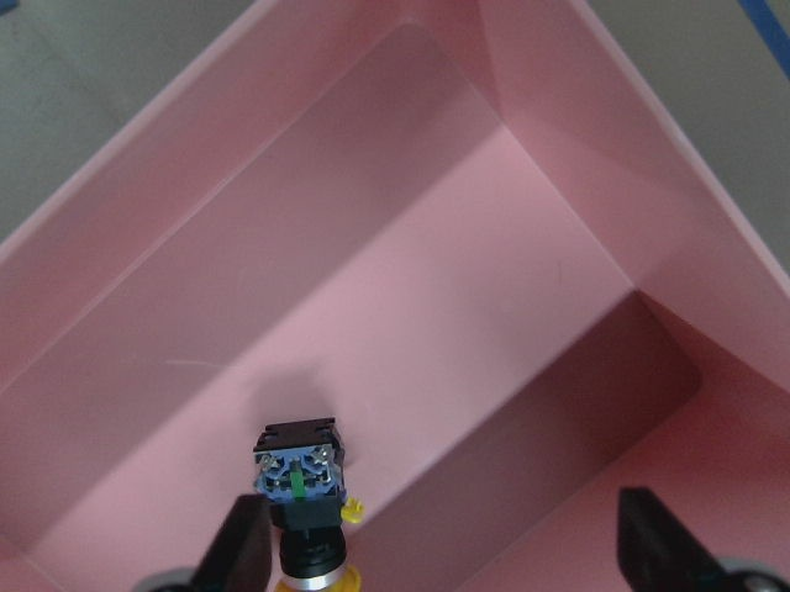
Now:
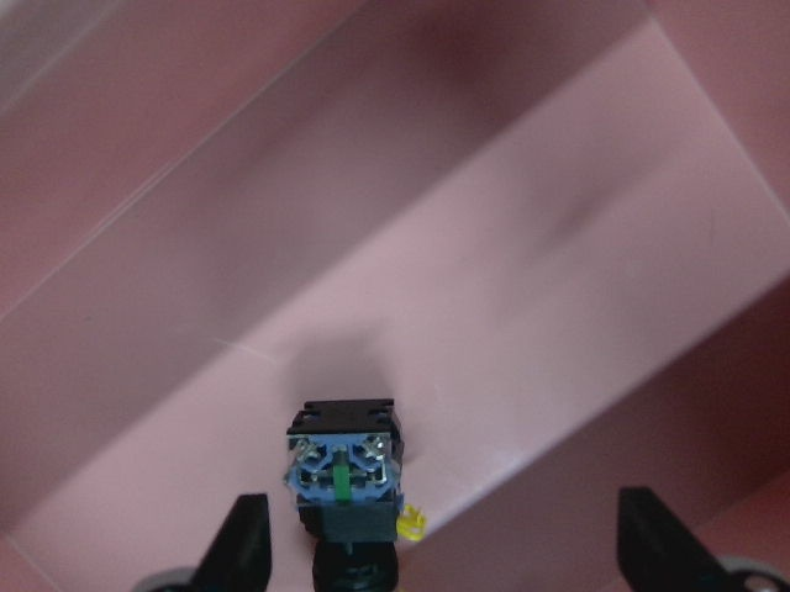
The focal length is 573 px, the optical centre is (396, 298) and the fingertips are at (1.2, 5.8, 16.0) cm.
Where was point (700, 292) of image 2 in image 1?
[556, 320]
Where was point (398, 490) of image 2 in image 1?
[341, 486]
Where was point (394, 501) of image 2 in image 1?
[337, 495]
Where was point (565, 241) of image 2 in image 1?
[458, 286]
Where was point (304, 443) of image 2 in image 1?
[267, 457]
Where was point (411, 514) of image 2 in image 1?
[352, 504]
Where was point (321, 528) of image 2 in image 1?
[284, 520]
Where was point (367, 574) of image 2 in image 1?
[321, 552]
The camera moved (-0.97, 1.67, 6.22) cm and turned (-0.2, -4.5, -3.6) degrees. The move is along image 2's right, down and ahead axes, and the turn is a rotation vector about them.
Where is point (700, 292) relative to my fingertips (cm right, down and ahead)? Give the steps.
Same point in image 1: (556, 320)
Lens distortion: small
Corrected for the turn = (556, 320) rotated by (0.2, 4.5, 3.6) degrees = (604, 330)
Shift in x = 604 - 700 = -96 px
Pixels from centre = 604 - 396 = 208 px
Depth = (focal length × move right - pixels from centre × move ahead) / shift = (573 × (-0.97) - 208 × 6.22) / (-96) = (-555.81 - 1293.76) / (-96) = -1849.57 / (-96) = 19.3 cm
Right of the camera = (x - centre x) × depth / focal length = (700 - 396) × 19.3 / 573 = 10.2 cm
Down from the camera = (y - centre y) × depth / focal length = (292 - 298) × 19.3 / 573 = -0.2 cm
Offset = (right, down, depth) - fingertips = (10.2, -0.2, 19.3) - (1.2, 5.8, 16.0) = (9.0, -6.0, 3.3) cm
Would closing now pinch that exact spot? no
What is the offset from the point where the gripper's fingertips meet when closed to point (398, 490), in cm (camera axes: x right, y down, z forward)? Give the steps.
Same point in image 1: (341, 486)
Lens distortion: small
Corrected for the turn = (341, 486) rotated by (0.2, 4.5, 3.6) degrees = (375, 480)
Shift in x = 375 - 398 = -23 px
Pixels from centre = 375 - 396 = -21 px
Depth = (focal length × move right - pixels from centre × move ahead) / shift = (573 × (-0.97) - (-21) × 6.22) / (-23) = (-555.81 - (-130.62)) / (-23) = -425.19 / (-23) = 18.5 cm
Right of the camera = (x - centre x) × depth / focal length = (398 - 396) × 18.5 / 573 = 0.1 cm
Down from the camera = (y - centre y) × depth / focal length = (490 - 298) × 18.5 / 573 = 6.2 cm
Offset = (right, down, depth) - fingertips = (0.1, 6.2, 18.5) - (1.2, 5.8, 16.0) = (-1.1, 0.4, 2.5) cm
Would closing now pinch that exact spot? no
